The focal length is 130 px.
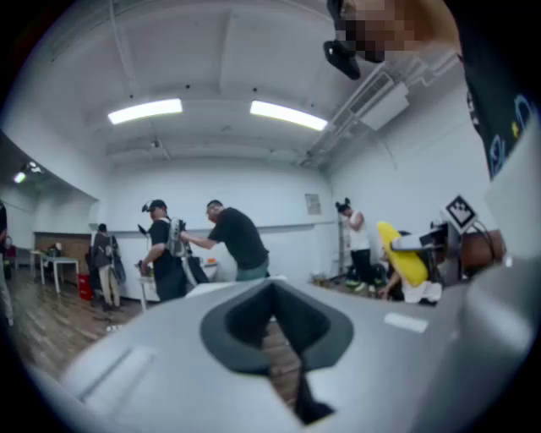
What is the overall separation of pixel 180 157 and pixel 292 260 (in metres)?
3.492

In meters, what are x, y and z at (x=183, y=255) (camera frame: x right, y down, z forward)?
(-0.881, 0.406, 1.113)

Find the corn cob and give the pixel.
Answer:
[401,253]

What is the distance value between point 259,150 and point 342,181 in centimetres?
225.4

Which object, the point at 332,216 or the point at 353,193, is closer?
the point at 353,193

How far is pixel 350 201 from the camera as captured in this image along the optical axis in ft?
9.445

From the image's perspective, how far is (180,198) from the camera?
89.31 inches

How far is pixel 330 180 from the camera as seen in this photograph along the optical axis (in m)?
3.469

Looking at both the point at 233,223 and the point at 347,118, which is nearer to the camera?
the point at 233,223

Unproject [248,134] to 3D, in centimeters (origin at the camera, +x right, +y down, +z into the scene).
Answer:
(-50.0, -176.1, 248.5)

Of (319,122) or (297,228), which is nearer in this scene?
(319,122)

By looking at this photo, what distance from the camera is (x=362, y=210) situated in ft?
8.434

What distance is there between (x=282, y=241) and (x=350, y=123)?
290.8 centimetres

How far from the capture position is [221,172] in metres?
2.668

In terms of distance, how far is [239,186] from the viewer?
8.920ft

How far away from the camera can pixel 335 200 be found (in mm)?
3357

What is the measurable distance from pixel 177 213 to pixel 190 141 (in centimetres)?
148.7

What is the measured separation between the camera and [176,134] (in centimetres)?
198.7
